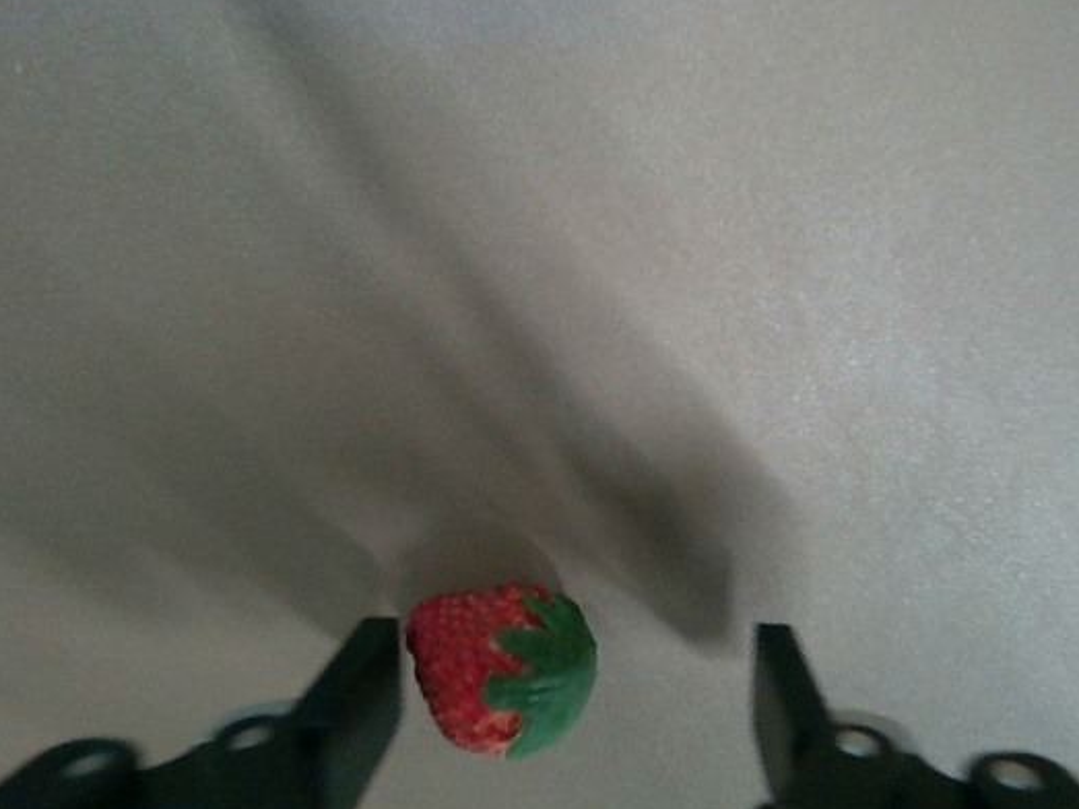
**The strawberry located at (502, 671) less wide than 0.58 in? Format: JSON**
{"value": false}

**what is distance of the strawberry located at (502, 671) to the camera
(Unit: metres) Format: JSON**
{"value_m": 0.137}

